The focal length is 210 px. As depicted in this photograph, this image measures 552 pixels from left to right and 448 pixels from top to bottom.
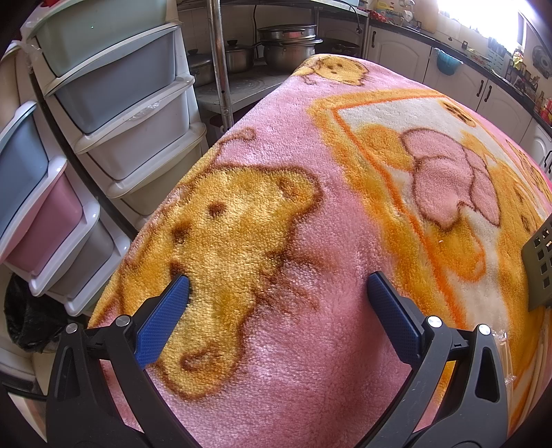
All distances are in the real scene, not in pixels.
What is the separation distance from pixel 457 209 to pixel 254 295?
16.9 centimetres

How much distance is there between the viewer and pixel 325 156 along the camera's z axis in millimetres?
158

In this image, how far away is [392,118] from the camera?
20.4cm

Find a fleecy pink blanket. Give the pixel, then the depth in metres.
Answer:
[321,345], 0.086 metres

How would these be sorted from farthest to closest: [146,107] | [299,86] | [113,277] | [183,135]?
[183,135]
[146,107]
[299,86]
[113,277]

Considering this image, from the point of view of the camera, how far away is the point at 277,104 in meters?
0.213

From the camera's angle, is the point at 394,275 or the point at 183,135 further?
the point at 183,135

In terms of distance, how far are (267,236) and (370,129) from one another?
0.508ft

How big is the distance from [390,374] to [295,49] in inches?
34.12

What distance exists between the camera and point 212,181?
146 millimetres

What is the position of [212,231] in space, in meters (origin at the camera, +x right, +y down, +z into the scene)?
(-0.037, 0.007, 0.122)

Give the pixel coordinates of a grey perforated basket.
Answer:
(540, 265)

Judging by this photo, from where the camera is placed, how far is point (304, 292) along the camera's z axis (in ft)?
0.333

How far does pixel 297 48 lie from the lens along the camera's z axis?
1.928 feet

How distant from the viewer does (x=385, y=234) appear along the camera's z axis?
0.118m

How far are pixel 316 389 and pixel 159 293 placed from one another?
0.311ft

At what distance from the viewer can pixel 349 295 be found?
99mm

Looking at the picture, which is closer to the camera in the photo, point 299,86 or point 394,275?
point 394,275

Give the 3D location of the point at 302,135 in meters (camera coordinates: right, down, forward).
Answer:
(0.024, -0.074, 0.176)
